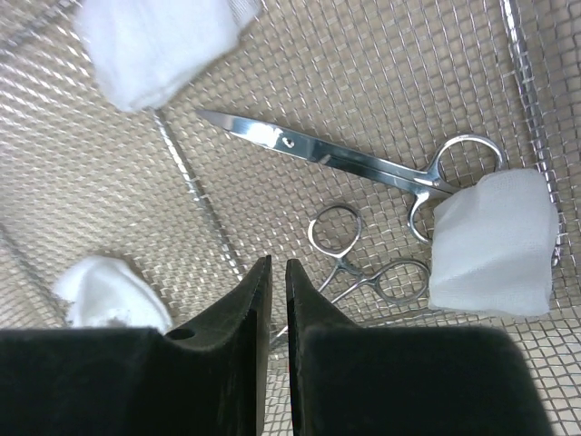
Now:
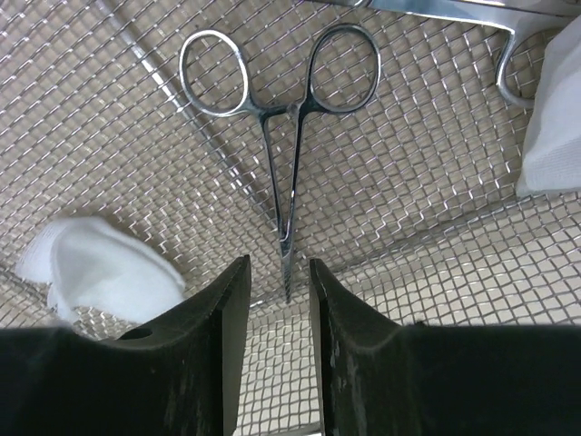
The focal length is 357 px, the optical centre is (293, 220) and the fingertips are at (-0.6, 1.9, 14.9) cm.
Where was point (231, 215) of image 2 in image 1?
[218, 279]
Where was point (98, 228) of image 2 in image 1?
[120, 268]
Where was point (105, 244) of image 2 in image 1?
[122, 281]
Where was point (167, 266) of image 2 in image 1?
[162, 308]
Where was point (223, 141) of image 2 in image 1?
[222, 225]
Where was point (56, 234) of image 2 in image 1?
[89, 266]
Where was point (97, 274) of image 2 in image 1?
[109, 303]
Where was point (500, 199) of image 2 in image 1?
[419, 308]
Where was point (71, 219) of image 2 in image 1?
[103, 257]
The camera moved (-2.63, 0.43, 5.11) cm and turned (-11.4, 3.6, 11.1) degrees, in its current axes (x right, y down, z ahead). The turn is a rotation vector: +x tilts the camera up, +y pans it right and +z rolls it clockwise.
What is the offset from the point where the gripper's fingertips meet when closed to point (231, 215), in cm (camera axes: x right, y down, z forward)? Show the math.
Same point in image 1: (218, 279)
Lens distortion: small
Without the rotation = (218, 279) rotated by (11.4, -3.6, -11.1) degrees = (202, 224)
Parallax in x = 202 - 231 = -29 px
Pixels from centre = 202 - 293 = -91 px
Depth = (focal length * move right - pixels from centre * move ahead) / parallax = (357 * (-2.63) - (-91) * 5.11) / (-29) = (-938.91 - (-465.01)) / (-29) = -473.9 / (-29) = 16.3 cm
Right of the camera = (x - centre x) * depth / focal length = (231 - 293) * 16.3 / 357 = -2.8 cm
Down from the camera = (y - centre y) * depth / focal length = (215 - 220) * 16.3 / 357 = -0.2 cm
Offset = (right, down, depth) - fingertips = (-2.8, -0.2, 16.3) - (-0.6, 1.9, 14.9) = (-2.2, -2.1, 1.4) cm
Between the fingers? no
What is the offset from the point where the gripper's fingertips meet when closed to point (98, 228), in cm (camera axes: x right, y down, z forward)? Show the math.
Same point in image 1: (120, 268)
Lens distortion: small
Without the rotation = (120, 268) rotated by (11.4, -3.6, -11.1) degrees = (101, 233)
Parallax in y = 233 - 228 = 5 px, too small to triangulate
Depth by eye ≈ 15.7 cm
Right of the camera = (x - centre x) * depth / focal length = (98 - 293) * 15.7 / 357 = -8.6 cm
Down from the camera = (y - centre y) * depth / focal length = (228 - 220) * 15.7 / 357 = 0.4 cm
Offset = (right, down, depth) - fingertips = (-8.6, 0.4, 15.7) - (-0.6, 1.9, 14.9) = (-8.0, -1.5, 0.8) cm
Between the fingers? no
